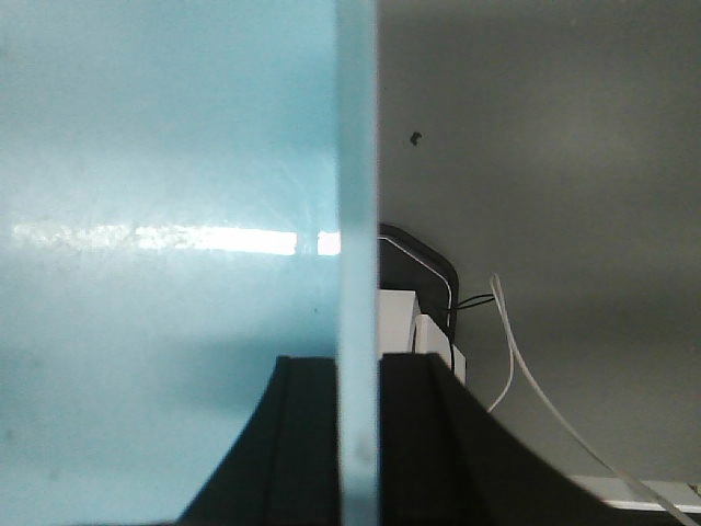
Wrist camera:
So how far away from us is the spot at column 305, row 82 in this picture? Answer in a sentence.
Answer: Looking through the camera, the spot at column 305, row 82 is about 16.8 cm away.
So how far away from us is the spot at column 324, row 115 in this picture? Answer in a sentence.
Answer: Looking through the camera, the spot at column 324, row 115 is about 16.9 cm away.
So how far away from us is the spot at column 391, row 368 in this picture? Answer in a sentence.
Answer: Looking through the camera, the spot at column 391, row 368 is about 10.6 cm away.
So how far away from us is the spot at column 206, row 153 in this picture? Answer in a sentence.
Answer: Looking through the camera, the spot at column 206, row 153 is about 16.5 cm away.
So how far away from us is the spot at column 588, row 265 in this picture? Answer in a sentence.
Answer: Looking through the camera, the spot at column 588, row 265 is about 103.4 cm away.
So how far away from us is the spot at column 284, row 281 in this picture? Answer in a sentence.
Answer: Looking through the camera, the spot at column 284, row 281 is about 17.1 cm away.
